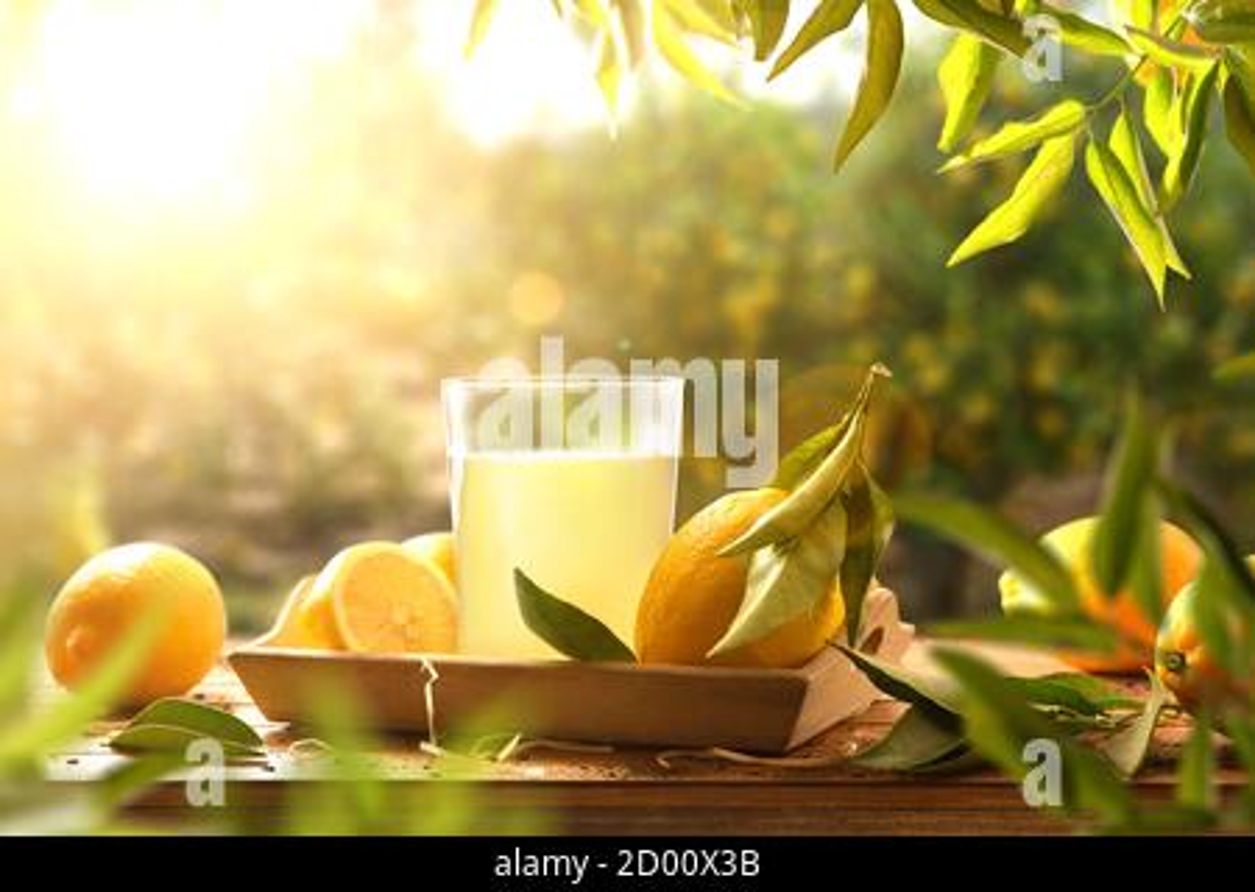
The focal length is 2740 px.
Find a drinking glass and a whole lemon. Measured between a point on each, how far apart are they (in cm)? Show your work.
Drinking glass: pixel (559, 497), depth ~ 105.2 cm
Whole lemon: pixel (718, 595), depth ~ 94.4 cm
Gap in the image plane ~ 6.6 cm
Depth gap = 105.2 - 94.4 = 10.8 cm
Total distance = sqrt(gap in the image plane**2 + depth gap**2) = sqrt(6.6**2 + 10.8**2) = 12.7 cm
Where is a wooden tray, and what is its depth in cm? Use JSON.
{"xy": [581, 695], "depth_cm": 95.7}
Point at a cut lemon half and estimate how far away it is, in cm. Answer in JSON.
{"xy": [389, 600], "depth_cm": 107.6}
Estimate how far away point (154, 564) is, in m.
1.06
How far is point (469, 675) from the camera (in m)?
0.98
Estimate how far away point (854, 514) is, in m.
0.94
